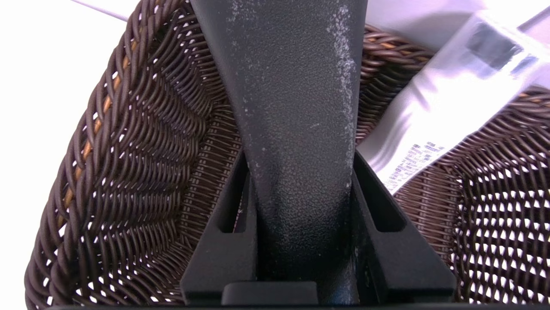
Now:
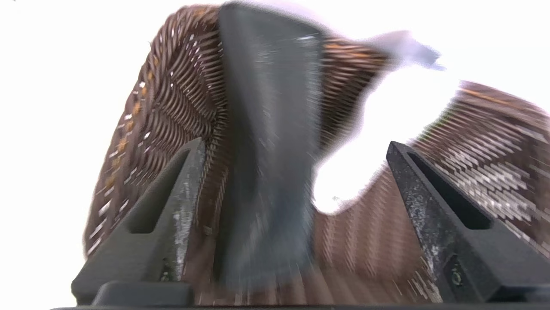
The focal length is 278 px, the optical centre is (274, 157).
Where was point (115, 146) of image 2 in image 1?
[77, 152]
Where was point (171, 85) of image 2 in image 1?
[154, 75]
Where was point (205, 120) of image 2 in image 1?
[198, 117]
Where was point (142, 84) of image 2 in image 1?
[115, 75]
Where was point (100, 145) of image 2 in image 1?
hidden
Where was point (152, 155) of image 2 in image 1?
[128, 162]
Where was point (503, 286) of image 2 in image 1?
on the gripper
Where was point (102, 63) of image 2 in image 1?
[81, 45]
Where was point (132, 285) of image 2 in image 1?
on the gripper
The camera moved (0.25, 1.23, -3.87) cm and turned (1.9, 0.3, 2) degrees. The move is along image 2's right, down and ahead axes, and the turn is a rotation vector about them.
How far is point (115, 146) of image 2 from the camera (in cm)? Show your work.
Match in image 1: (77, 152)
Lens distortion: small
Corrected for the turn = (77, 152) rotated by (-1.9, -0.3, -2) degrees = (75, 168)
Parallax in x = 75 − 115 = -40 px
Pixels from centre = 75 − 274 = -199 px
Depth = (focal length × move right − pixels from centre × move ahead) ÷ parallax = (278 × 0.25 − (-199) × (-3.87)) ÷ (-40) = (69.5 − 770.13) ÷ (-40) = -700.63 ÷ (-40) = 17.5 cm
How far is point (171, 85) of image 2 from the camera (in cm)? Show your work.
Match in image 1: (154, 75)
Lens distortion: small
Corrected for the turn = (154, 75) rotated by (-1.9, -0.3, -2) degrees = (151, 89)
Parallax in x = 151 − 171 = -20 px
Pixels from centre = 151 − 274 = -123 px
Depth = (focal length × move right − pixels from centre × move ahead) ÷ parallax = (278 × 0.25 − (-123) × (-3.87)) ÷ (-20) = (69.5 − 476.01) ÷ (-20) = -406.51 ÷ (-20) = 20.3 cm
